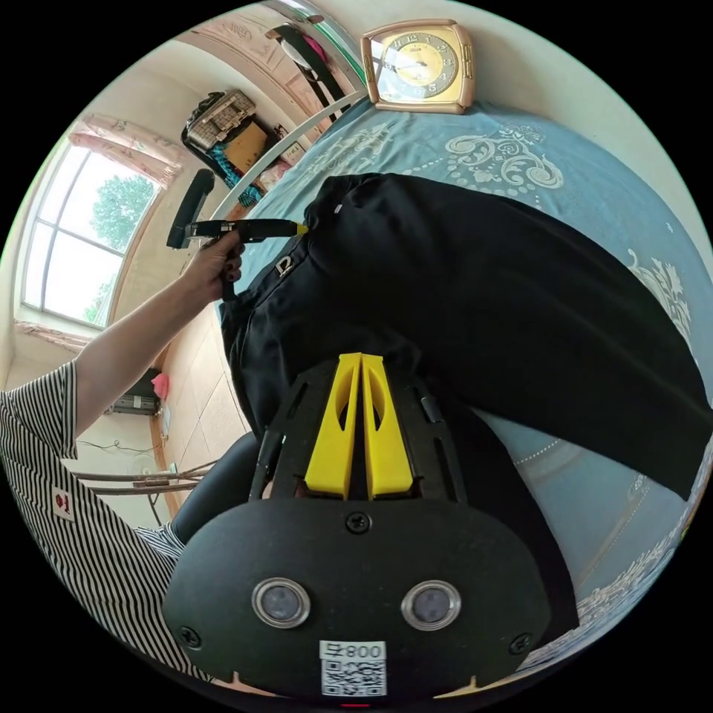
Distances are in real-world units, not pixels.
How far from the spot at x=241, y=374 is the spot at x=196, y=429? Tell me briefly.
approx 1780 millimeters
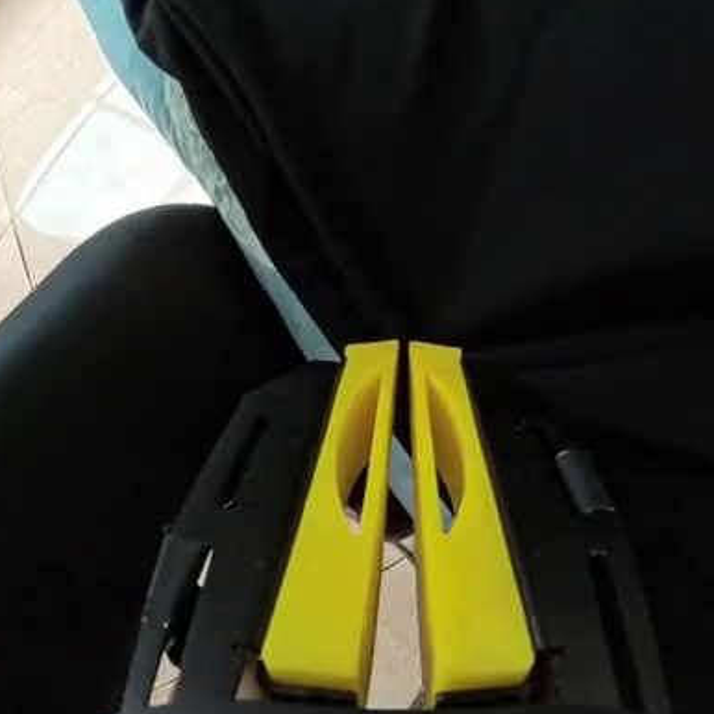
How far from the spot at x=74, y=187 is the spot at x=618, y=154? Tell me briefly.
approx 1251 millimeters
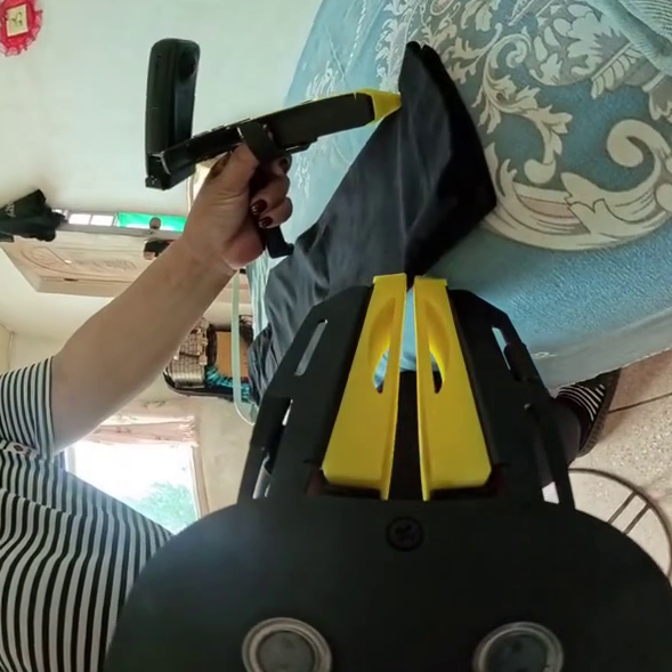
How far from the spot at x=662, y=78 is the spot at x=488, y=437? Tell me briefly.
approx 131 millimeters
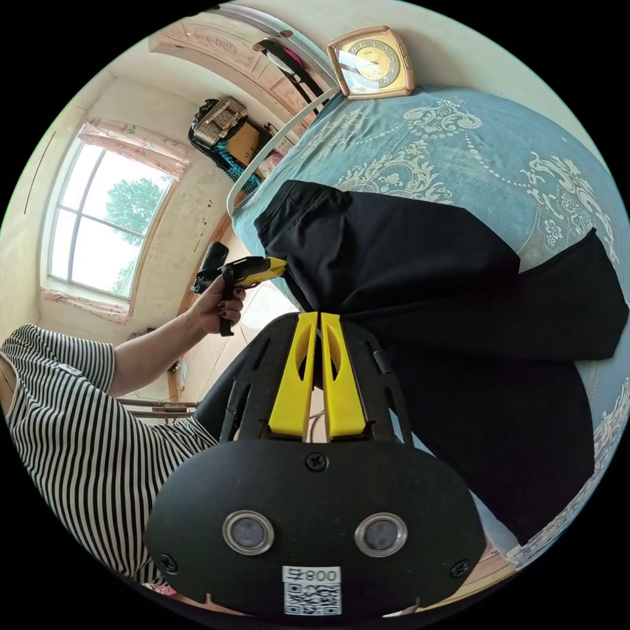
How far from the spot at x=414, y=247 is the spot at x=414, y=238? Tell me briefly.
approx 15 millimeters
